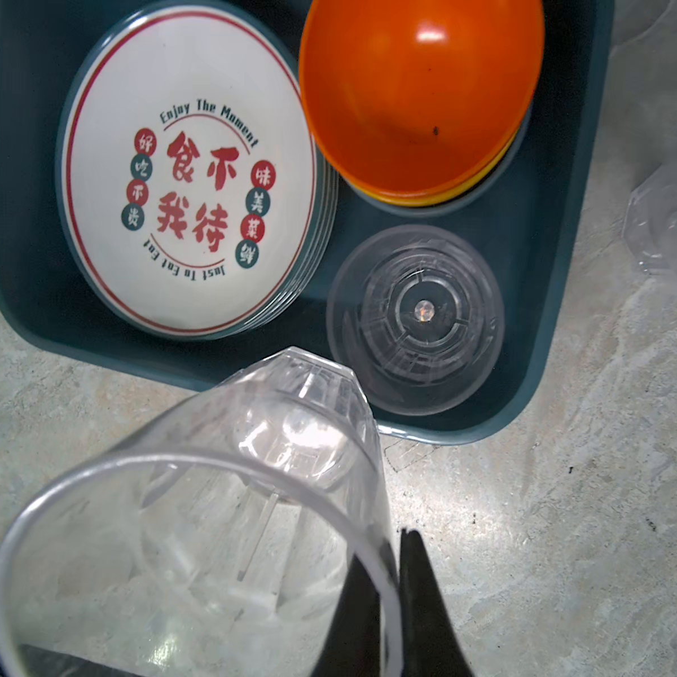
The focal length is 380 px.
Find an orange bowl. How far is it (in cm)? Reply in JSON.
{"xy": [416, 74], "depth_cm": 20.4}
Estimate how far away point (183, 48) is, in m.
0.246
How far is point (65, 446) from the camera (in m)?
0.343
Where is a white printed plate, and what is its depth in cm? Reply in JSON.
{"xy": [194, 175], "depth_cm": 26.1}
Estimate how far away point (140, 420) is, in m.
0.324
